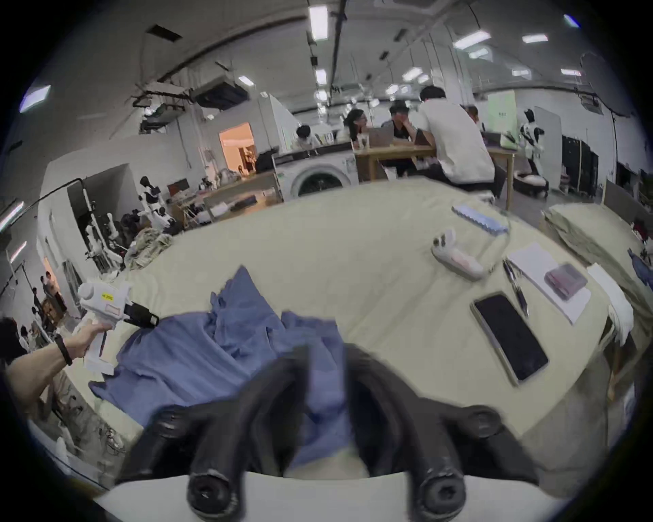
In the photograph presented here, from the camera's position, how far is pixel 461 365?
17.1cm

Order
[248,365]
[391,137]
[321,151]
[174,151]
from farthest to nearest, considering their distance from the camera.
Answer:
[174,151] > [391,137] > [321,151] > [248,365]

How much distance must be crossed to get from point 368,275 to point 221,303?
0.293m

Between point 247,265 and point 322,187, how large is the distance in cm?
110.4

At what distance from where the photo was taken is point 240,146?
17.161 ft

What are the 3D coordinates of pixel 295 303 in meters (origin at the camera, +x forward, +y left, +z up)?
(0.327, 0.053, -0.074)

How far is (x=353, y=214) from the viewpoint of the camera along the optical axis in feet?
2.052

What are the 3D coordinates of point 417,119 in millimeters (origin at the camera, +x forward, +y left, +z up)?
(1028, -641, 1003)

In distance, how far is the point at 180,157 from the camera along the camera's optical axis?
14.022 ft

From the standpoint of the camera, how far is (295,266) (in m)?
0.425

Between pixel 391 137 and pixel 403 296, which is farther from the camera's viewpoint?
pixel 391 137

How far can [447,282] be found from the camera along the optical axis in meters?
0.289

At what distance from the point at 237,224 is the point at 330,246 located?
61.4 centimetres

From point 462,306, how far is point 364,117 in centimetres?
210.1

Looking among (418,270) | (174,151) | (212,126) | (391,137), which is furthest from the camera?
(212,126)

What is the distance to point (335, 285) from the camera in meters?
0.348

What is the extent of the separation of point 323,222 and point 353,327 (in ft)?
1.379

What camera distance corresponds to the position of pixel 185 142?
13.863 feet

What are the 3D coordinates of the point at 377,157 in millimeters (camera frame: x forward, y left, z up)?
(1241, -368, 750)

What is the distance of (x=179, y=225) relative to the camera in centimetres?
314.4

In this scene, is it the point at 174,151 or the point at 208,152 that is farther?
the point at 208,152

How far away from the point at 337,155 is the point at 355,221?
2.998ft

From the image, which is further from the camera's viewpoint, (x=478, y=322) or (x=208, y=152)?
(x=208, y=152)
